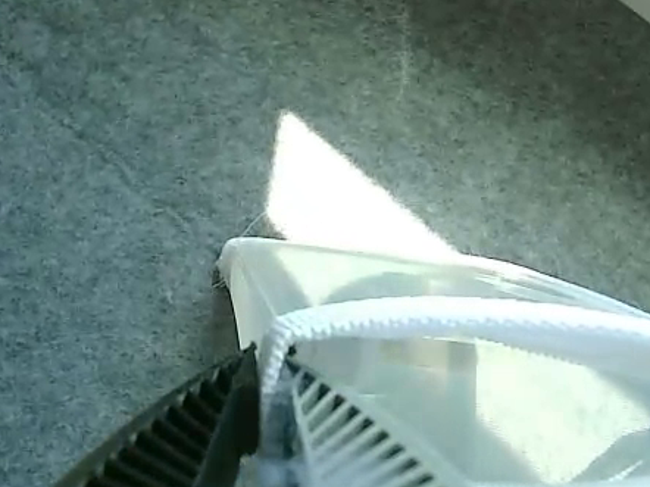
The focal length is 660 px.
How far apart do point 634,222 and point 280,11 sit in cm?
22.3

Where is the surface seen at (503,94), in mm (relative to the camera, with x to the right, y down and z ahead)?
(99, -83, 384)

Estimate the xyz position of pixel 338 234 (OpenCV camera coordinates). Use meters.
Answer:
(0.007, -0.004, 0.331)

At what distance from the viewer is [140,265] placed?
0.996ft

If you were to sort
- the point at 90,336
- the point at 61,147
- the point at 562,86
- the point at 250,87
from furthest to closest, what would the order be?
the point at 562,86 → the point at 250,87 → the point at 61,147 → the point at 90,336

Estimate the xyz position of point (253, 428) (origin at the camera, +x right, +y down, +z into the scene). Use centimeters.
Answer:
(-1.4, 3.6, 12.5)

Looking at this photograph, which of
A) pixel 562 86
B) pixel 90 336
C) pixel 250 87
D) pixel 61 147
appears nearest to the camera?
pixel 90 336

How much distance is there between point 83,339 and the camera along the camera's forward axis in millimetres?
285

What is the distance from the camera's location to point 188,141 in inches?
13.13

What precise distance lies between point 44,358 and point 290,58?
0.20 meters

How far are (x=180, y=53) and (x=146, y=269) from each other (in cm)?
12.3

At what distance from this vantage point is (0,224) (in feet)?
0.98

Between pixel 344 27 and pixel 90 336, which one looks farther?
pixel 344 27

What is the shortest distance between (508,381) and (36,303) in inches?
8.47

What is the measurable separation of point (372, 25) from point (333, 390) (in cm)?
30.6

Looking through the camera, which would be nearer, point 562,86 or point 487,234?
point 487,234

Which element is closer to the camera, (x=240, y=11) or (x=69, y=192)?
(x=69, y=192)

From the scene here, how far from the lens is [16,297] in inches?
11.27

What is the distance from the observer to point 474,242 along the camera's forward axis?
0.34 meters

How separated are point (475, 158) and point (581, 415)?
0.460ft

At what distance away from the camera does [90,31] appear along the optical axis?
13.64 inches

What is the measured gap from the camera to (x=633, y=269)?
13.96 inches

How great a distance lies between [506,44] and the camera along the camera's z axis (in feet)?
1.30
